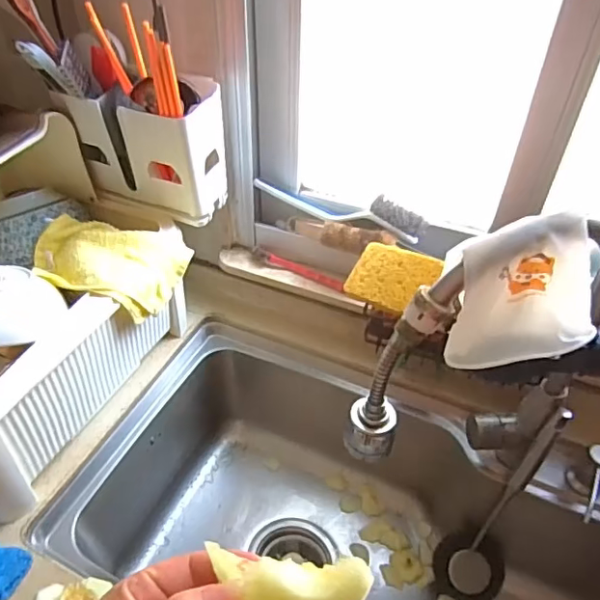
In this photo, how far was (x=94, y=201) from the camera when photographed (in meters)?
0.772

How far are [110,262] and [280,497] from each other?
1.622ft

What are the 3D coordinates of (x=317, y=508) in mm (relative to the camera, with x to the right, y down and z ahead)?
(28, 344, 879)

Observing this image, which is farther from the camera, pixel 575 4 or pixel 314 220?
pixel 314 220

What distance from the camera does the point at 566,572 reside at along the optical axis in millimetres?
804

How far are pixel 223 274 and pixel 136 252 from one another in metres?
0.212

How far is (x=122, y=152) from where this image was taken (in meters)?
0.694

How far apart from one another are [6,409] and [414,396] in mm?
553

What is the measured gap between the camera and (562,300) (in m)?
0.463

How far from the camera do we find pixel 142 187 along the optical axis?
0.724 meters

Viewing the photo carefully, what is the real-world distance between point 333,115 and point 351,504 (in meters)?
0.601

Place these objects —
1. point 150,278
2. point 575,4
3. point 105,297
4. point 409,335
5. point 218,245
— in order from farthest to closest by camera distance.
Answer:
point 218,245, point 150,278, point 105,297, point 575,4, point 409,335

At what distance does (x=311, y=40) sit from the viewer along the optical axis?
2.204ft

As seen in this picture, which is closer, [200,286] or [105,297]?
[105,297]

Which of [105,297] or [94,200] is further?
[94,200]

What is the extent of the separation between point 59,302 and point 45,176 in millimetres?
267

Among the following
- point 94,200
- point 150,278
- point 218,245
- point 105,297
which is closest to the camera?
point 105,297

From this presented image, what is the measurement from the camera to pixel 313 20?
0.659m

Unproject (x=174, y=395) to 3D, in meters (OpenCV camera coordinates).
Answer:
(-0.198, 0.149, 0.822)

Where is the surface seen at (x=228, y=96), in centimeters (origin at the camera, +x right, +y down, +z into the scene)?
(-9.5, -26.1, 70.7)

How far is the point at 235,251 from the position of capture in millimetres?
857

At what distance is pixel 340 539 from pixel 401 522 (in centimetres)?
10.7

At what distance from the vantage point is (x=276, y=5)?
2.212ft
